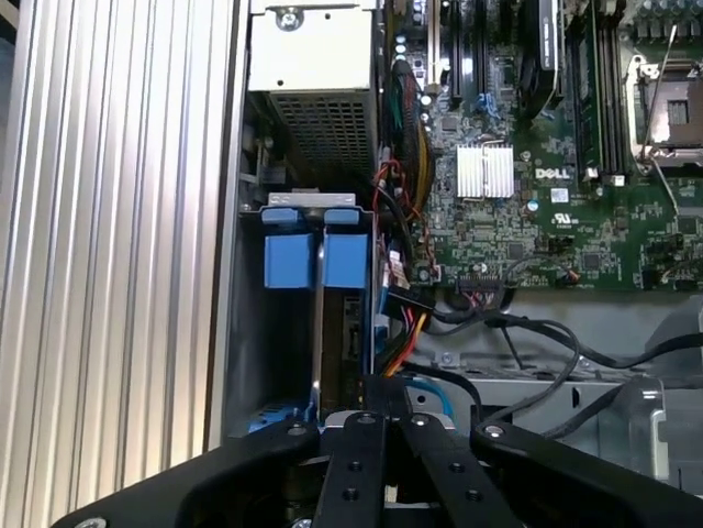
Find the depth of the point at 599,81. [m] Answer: 0.351 m
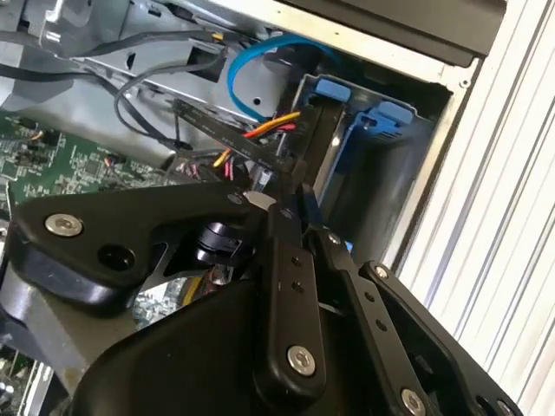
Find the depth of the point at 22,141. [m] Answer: 0.318 m
